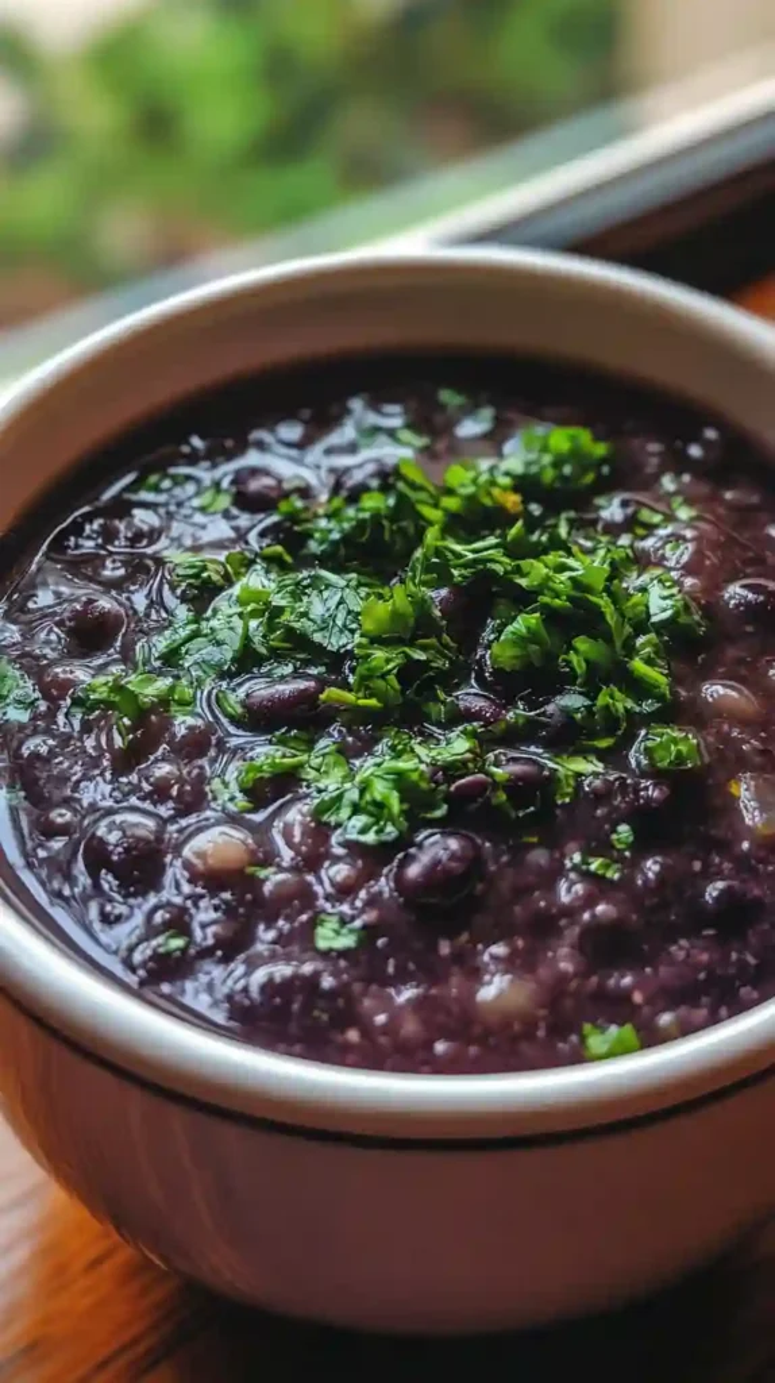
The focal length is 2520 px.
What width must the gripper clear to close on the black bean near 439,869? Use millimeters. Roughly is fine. about 9mm
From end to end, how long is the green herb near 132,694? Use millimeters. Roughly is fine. about 17mm
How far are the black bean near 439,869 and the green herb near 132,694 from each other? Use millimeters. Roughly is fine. about 56mm
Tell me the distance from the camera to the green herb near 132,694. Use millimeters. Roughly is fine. about 354mm
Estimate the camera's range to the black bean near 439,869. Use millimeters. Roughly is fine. about 327mm
